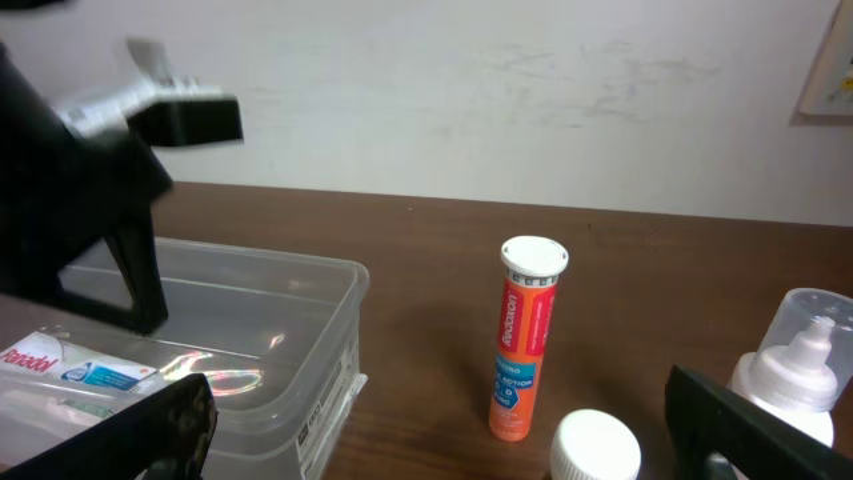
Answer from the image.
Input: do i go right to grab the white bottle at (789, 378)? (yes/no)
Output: Yes.
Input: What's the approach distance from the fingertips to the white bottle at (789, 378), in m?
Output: Approx. 0.069 m.
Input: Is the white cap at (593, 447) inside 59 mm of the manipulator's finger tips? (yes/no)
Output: No.
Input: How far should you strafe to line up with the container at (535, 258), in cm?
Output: Looks like 5.6 cm right.
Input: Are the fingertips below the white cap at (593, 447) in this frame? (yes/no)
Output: No.
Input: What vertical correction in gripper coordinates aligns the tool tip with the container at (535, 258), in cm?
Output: Shift 2.9 cm down.
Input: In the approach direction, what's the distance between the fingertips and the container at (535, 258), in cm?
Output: It's 12.4 cm.
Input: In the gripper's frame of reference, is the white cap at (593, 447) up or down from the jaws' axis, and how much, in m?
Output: Go 0.058 m down.
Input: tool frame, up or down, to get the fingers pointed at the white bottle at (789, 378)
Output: You'd move down.
